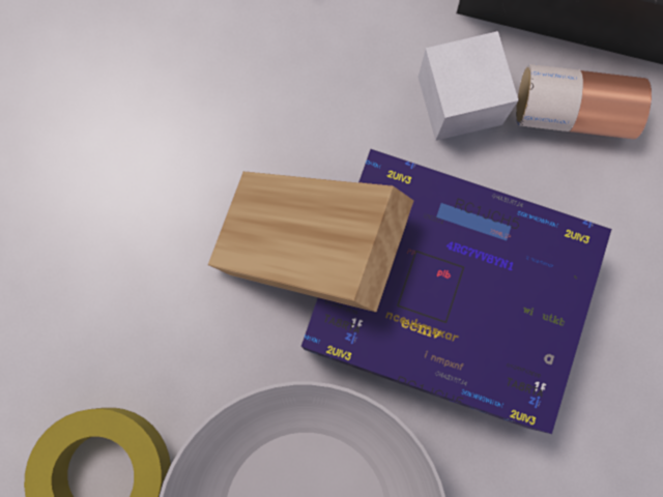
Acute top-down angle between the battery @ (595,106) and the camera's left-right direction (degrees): 7 deg
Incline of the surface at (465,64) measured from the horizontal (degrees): 0 deg
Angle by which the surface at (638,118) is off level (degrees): 40 deg
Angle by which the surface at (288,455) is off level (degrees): 0 deg
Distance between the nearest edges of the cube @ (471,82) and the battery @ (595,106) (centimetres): 0.5 cm
